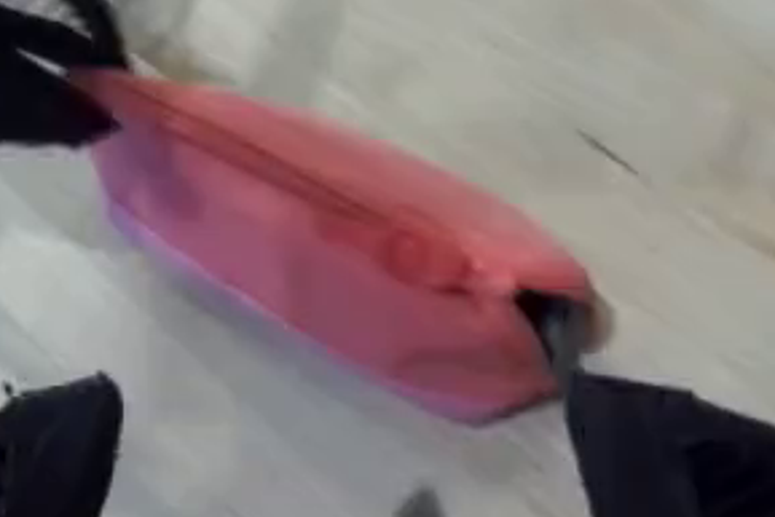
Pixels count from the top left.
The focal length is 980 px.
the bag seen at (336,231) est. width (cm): 8.0
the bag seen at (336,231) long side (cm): 19.6
